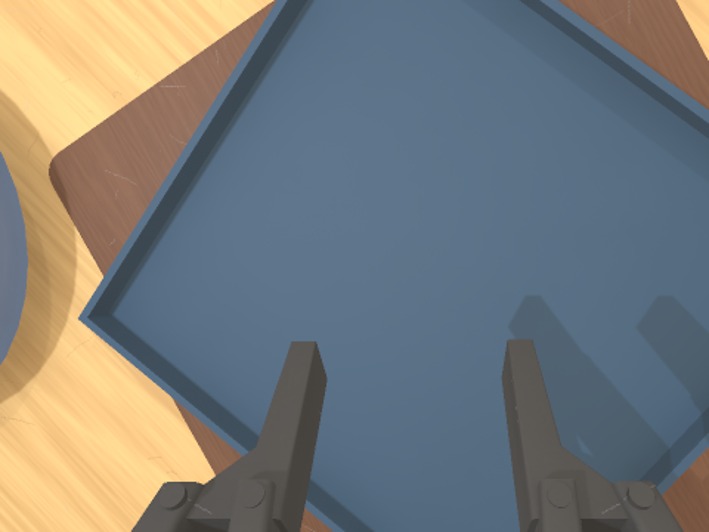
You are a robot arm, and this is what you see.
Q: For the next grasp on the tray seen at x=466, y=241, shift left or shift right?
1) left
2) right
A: 2
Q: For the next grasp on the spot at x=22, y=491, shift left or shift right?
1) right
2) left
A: 2
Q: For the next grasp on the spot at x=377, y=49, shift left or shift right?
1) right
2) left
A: 2
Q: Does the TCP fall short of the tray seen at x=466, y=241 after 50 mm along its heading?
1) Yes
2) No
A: 1
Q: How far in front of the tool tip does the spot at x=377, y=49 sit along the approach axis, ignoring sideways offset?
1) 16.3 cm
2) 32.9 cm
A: 1
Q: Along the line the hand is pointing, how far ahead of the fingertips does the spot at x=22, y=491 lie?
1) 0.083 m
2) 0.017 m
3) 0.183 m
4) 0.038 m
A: 4
